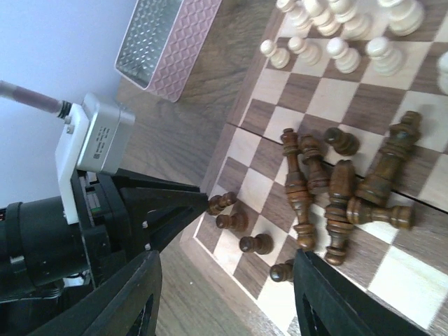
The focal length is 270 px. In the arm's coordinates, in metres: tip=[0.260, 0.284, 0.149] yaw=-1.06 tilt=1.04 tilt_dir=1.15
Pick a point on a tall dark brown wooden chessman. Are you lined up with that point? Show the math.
Tall dark brown wooden chessman: at (299, 197)
Going straight down, the gripper lands at: (353, 263)
Gap right in the picture ≈ -0.023 m
Gap up in the picture ≈ 0.041 m
Picture right, in the arm's axes = (cos(yaw), sin(yaw)) = (cos(-1.06), sin(-1.06)) = (0.489, -0.872)
Picture up, in the arm's axes = (-sin(yaw), cos(yaw)) = (0.872, 0.489)
Move = gap right × picture right + gap up × picture up = -0.023 × (0.489, -0.872) + 0.041 × (0.872, 0.489) = (0.025, 0.040) m
New position = tip + move = (0.260, 0.284) + (0.025, 0.040) = (0.285, 0.324) m
Length of the move = √(0.025² + 0.040²) = 0.047 m
Lined up (within 0.02 m)? 0.047 ≥ 0.02, so no
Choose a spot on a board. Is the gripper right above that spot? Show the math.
Board: at (399, 266)
Going straight down, the gripper lands at: (353, 263)
Gap right in the picture ≈ 0.025 m
Gap up in the picture ≈ -0.001 m
Picture right, in the arm's axes = (cos(yaw), sin(yaw)) = (cos(-1.06), sin(-1.06)) = (0.489, -0.872)
Picture up, in the arm's axes = (-sin(yaw), cos(yaw)) = (0.872, 0.489)
Move = gap right × picture right + gap up × picture up = 0.025 × (0.489, -0.872) + (-0.001) × (0.872, 0.489) = (0.011, -0.022) m
New position = tip + move = (0.260, 0.284) + (0.011, -0.022) = (0.271, 0.262) m
Length of the move = √(0.011² + (-0.022)²) = 0.025 m
Lined up (within 0.02 m)? 0.025 ≥ 0.02, so no
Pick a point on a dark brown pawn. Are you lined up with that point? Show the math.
Dark brown pawn: at (344, 143)
Going straight down, the gripper lands at: (353, 263)
Gap right in the picture ≈ 0.013 m, ignoring height (the point only appears left of the landing spot because of the viewpoint)
Gap up in the picture ≈ 0.070 m
Picture right, in the arm's axes = (cos(yaw), sin(yaw)) = (cos(-1.06), sin(-1.06)) = (0.489, -0.872)
Picture up, in the arm's axes = (-sin(yaw), cos(yaw)) = (0.872, 0.489)
Move = gap right × picture right + gap up × picture up = 0.013 × (0.489, -0.872) + 0.070 × (0.872, 0.489) = (0.067, 0.023) m
New position = tip + move = (0.260, 0.284) + (0.067, 0.023) = (0.327, 0.307) m
Length of the move = √(0.067² + 0.023²) = 0.071 m
Lined up (within 0.02 m)? 0.071 ≥ 0.02, so no
